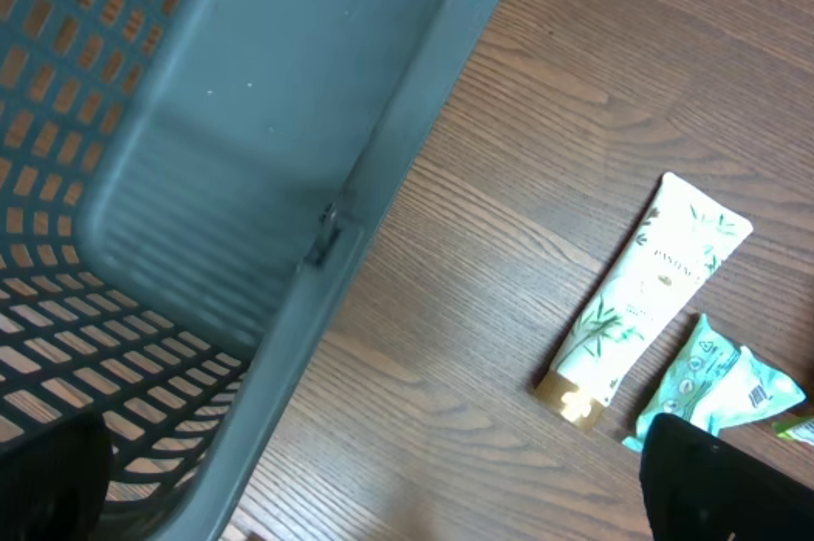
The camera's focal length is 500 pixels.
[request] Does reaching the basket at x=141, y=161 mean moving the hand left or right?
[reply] Pretty sure it's left.
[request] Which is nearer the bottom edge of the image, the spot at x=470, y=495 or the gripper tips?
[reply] The spot at x=470, y=495 is closer to the bottom edge than the gripper tips.
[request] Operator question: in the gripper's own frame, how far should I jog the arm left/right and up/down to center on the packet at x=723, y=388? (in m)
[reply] You'd move 0.261 m right and 0.171 m down.
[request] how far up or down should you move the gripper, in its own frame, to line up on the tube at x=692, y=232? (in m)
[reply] The gripper's vertical error to the tube at x=692, y=232, expressed in its own frame, is 0.077 m down.
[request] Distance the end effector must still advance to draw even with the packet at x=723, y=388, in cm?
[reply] Something like 21.8 cm.
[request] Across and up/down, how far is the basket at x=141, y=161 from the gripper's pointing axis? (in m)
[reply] Move the gripper 0.211 m left and 0.046 m down.
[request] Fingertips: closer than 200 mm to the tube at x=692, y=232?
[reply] no
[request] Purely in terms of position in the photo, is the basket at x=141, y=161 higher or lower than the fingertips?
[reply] In the photo, the basket at x=141, y=161 appears higher than the fingertips.
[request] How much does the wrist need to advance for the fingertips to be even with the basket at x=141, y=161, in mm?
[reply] 387 mm from the fingertips.
